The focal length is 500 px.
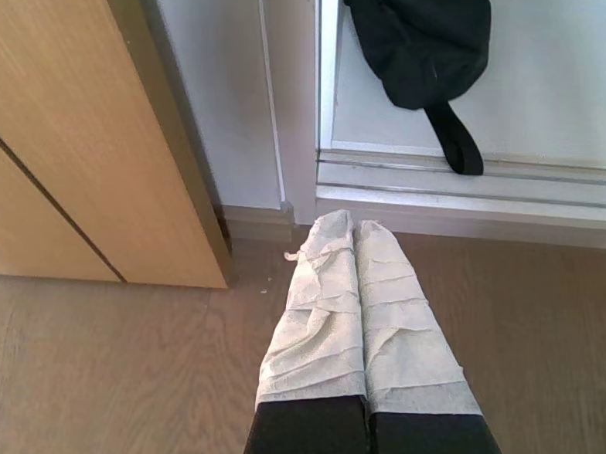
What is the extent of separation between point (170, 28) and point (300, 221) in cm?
39.8

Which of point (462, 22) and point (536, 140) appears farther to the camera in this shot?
point (536, 140)

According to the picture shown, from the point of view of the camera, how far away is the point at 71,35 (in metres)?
0.337

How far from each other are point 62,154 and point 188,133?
167 mm

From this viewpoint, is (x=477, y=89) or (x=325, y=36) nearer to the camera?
(x=325, y=36)

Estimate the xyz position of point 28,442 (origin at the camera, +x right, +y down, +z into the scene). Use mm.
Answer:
(-372, 294, 659)

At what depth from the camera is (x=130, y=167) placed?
1.539 feet

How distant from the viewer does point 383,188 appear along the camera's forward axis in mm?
763

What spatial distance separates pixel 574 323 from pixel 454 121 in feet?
1.168

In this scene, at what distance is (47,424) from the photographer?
66.9 centimetres

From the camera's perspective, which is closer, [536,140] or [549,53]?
[536,140]

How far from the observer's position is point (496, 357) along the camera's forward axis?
708 mm

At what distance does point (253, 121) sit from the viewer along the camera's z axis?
58.1 cm

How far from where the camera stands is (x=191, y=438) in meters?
0.658

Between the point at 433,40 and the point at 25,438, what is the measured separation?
791 millimetres

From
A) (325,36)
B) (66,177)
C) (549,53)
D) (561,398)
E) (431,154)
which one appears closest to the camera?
(66,177)

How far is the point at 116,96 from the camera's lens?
386 mm

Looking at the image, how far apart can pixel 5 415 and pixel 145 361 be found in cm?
20.3

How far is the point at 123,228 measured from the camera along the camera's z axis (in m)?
0.585

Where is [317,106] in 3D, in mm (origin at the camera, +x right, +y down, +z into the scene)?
(16, -134, 572)

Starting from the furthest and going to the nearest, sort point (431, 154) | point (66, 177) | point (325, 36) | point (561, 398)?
point (431, 154) → point (561, 398) → point (325, 36) → point (66, 177)

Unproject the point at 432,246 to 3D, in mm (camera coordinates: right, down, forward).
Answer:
(205, 33, 794)

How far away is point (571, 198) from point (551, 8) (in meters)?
0.404
